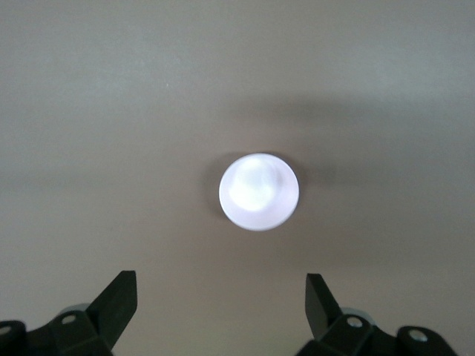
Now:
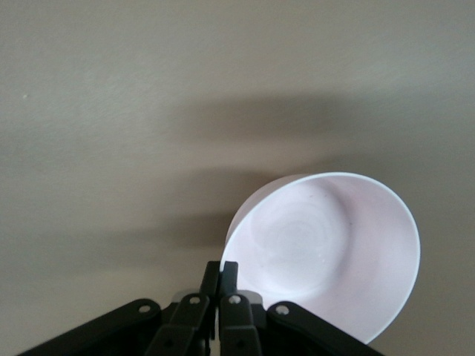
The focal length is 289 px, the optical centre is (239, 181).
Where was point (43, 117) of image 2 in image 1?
[177, 99]
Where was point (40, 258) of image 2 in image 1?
[165, 168]
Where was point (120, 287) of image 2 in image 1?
[201, 187]
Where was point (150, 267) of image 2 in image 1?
[217, 178]
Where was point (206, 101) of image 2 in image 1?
[254, 97]
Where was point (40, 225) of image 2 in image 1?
[168, 151]
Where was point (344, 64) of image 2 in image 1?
[322, 84]
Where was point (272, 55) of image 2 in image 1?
[288, 78]
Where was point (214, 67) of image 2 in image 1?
[260, 81]
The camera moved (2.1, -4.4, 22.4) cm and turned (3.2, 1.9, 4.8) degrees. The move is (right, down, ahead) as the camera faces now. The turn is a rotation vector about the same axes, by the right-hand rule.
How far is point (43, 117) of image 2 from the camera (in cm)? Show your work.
Match in image 1: (177, 99)
Lens distortion: small
With the camera's turn undone = (177, 99) rotated by (-3.2, -1.9, -4.8) degrees = (162, 121)
Shift in x = 162 - 43 = 119 px
Pixels from centre = 162 - 239 = -77 px
Depth = (focal length × move right - pixels from centre × move ahead) / shift = (289 × 2.1 - (-77) × 22.4) / 119 = (606.9 - (-1724.8)) / 119 = 2331.7 / 119 = 19.6 cm
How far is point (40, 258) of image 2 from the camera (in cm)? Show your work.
Match in image 1: (165, 168)
Lens distortion: small
With the camera's turn undone = (165, 168) rotated by (-3.2, -1.9, -4.8) degrees = (155, 191)
Shift in x = 155 - 40 = 115 px
Pixels from centre = 155 - 239 = -84 px
Depth = (focal length × move right - pixels from centre × move ahead) / shift = (289 × 2.1 - (-84) × 22.4) / 115 = (606.9 - (-1881.6)) / 115 = 2488.5 / 115 = 21.6 cm
